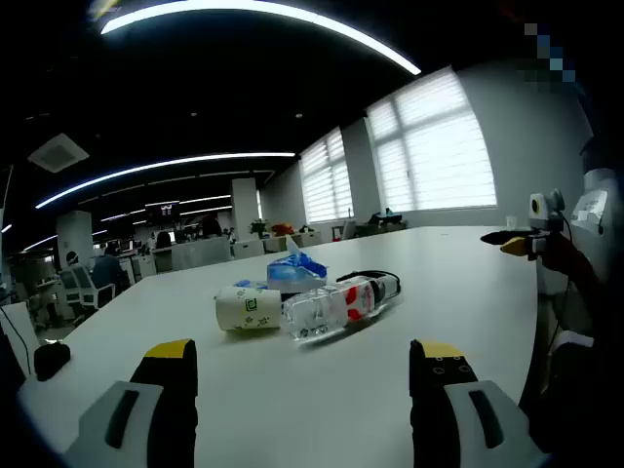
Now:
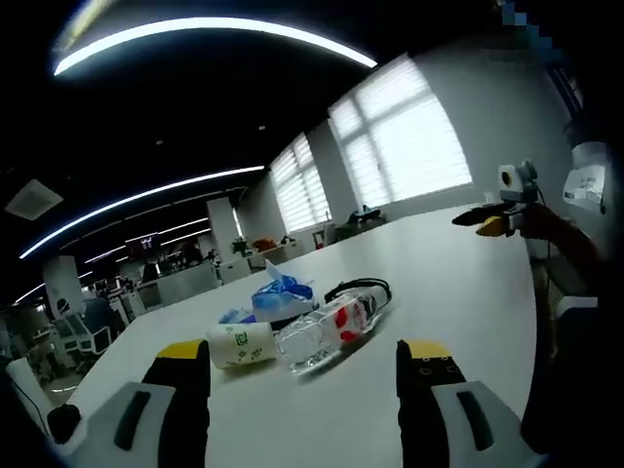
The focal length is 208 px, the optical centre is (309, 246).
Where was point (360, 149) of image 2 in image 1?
[392, 153]
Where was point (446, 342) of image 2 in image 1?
[446, 337]
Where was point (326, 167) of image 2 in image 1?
[355, 164]
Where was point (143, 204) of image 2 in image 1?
[168, 172]
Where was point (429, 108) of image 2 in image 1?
[466, 124]
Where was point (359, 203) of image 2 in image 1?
[382, 205]
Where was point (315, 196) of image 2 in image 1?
[340, 191]
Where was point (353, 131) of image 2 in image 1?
[388, 134]
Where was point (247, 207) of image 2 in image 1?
[271, 191]
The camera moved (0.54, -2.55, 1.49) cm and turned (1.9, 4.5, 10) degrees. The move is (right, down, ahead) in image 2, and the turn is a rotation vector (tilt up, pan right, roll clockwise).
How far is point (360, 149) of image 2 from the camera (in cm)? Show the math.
Match in image 1: (392, 153)
Lens distortion: too large to triangulate
Depth ≈ 276.8 cm
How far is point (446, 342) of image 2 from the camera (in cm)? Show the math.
Match in image 1: (446, 337)
Lens distortion: too large to triangulate
Depth ≈ 17.9 cm
